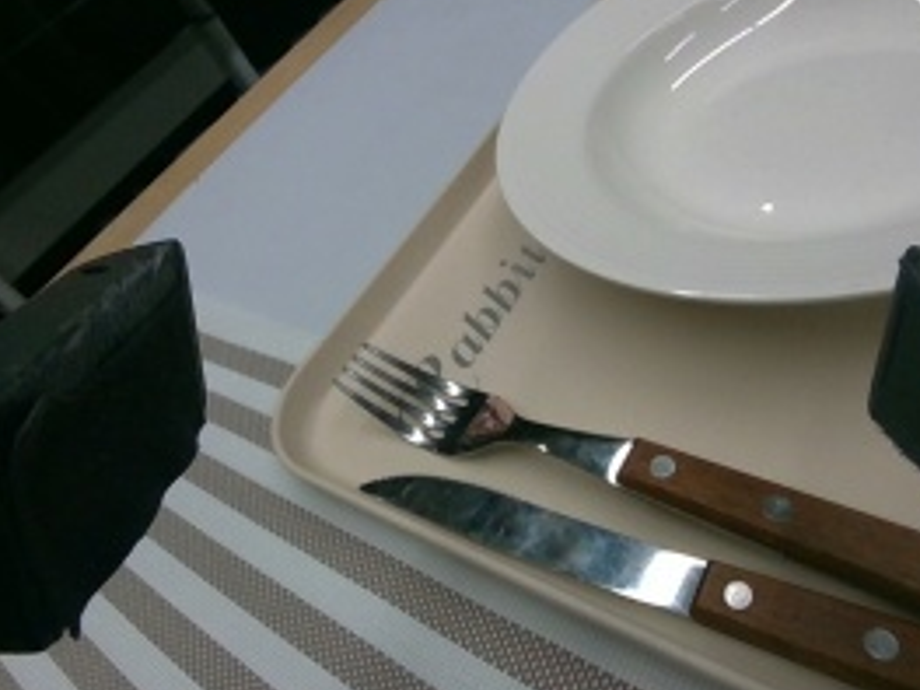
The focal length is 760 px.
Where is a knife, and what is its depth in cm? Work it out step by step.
Location: (897, 656)
Opposite edges: (775, 653), (796, 586)
Apparent span = √((796 - 775)² + (653 - 586)²) = 70 px
True span ≈ 1.4 cm
Distance = focal length × true span / apparent span = 760 × 1.4 / 70 = 15.2 cm
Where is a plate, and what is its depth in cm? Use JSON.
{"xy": [911, 68], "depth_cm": 26.6}
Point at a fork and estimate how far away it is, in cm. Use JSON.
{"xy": [453, 422], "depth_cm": 23.7}
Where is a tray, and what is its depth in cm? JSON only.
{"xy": [725, 380], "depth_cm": 20.9}
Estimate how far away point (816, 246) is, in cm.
19.2
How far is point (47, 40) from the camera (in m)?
1.577
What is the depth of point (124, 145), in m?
1.716
